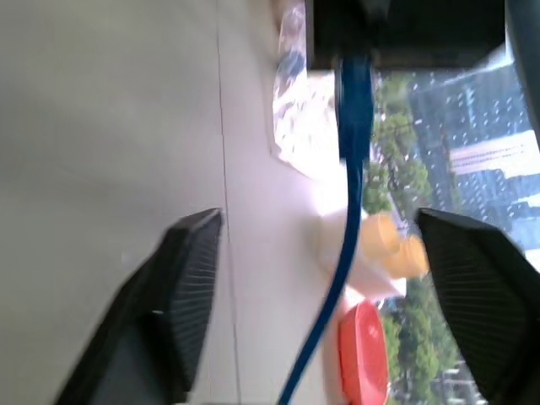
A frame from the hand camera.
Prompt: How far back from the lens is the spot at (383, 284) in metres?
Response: about 0.455 meters

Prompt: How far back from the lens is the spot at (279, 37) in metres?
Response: about 0.448 meters

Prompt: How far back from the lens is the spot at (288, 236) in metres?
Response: about 0.371 meters

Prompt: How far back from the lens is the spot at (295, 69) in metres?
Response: about 0.454 meters

